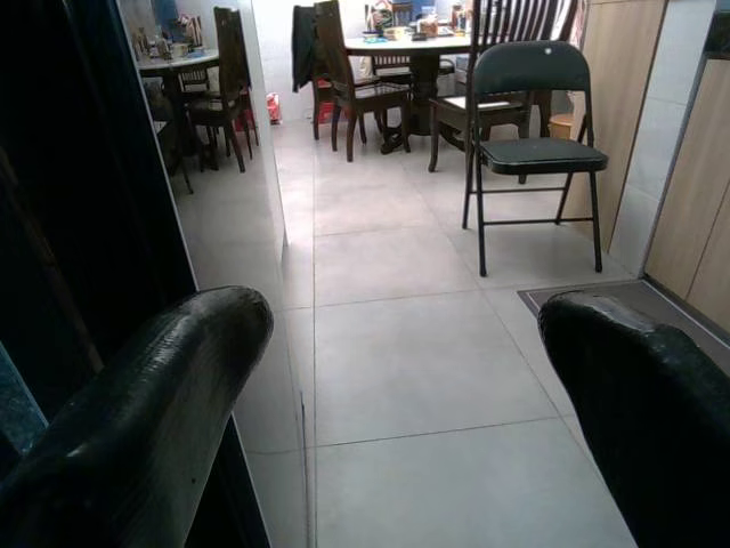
Operator: the depth at the spot at pixel <226, 388> (cm)?
Robot: 8.1
Operator: the depth at the spot at pixel <626, 368> (cm)?
Robot: 7.5
Operator: the depth at the spot at pixel <225, 304> (cm)?
Robot: 9.1
